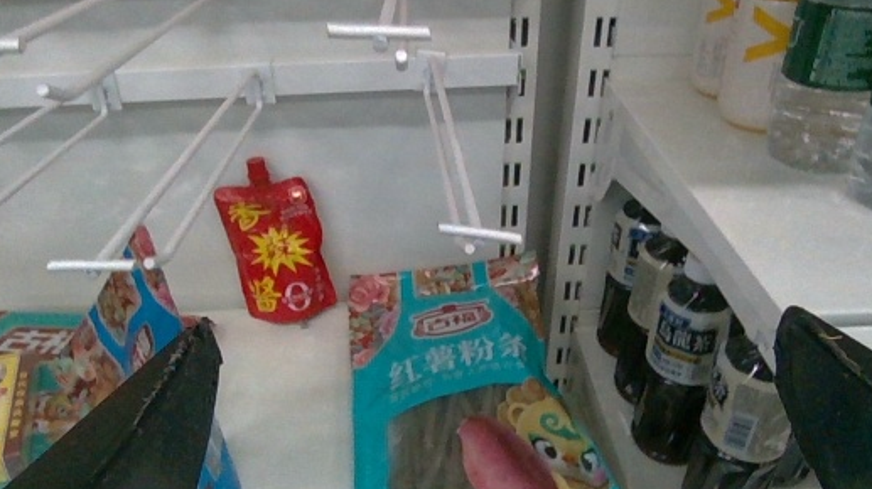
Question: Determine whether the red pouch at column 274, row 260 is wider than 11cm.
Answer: Nope

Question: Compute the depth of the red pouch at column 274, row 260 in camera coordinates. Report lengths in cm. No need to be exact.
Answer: I'd say 67cm.

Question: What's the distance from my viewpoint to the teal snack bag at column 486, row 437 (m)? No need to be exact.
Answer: Estimated at 0.50m.

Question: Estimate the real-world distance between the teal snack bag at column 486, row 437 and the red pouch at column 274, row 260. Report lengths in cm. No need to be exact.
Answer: About 28cm, straight-line.

